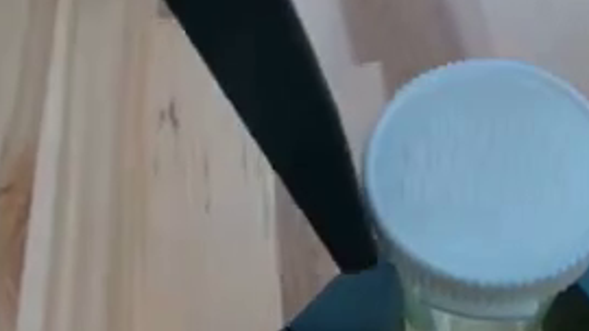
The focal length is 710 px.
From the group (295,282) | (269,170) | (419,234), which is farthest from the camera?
(269,170)

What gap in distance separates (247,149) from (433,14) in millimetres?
90

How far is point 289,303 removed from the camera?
23.2 cm

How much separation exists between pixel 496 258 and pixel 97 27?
269 mm

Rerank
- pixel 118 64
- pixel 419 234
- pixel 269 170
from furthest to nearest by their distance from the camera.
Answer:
pixel 118 64 > pixel 269 170 > pixel 419 234

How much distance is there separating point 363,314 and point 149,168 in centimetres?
19.9

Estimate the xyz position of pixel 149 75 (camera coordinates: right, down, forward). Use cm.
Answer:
(-5.5, -3.6, 28.8)

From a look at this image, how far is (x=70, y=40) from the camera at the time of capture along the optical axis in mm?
305

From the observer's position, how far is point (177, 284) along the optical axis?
0.799ft

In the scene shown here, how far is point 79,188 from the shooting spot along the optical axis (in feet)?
0.89

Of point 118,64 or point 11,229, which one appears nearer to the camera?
point 11,229

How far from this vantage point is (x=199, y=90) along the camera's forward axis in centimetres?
28.0

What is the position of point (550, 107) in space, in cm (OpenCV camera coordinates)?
(2.6, -0.6, 7.0)

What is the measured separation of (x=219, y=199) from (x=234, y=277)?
30mm

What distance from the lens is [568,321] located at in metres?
0.08

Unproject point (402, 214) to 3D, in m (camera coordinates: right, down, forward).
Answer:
(0.011, 0.005, 0.068)

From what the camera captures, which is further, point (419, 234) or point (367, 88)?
point (367, 88)

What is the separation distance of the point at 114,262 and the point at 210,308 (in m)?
0.04

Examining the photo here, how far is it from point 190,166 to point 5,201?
0.222 feet

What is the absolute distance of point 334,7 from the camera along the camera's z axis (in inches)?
11.25

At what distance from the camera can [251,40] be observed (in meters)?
0.08

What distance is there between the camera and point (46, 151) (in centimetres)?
28.0

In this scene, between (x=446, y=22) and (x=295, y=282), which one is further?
(x=446, y=22)
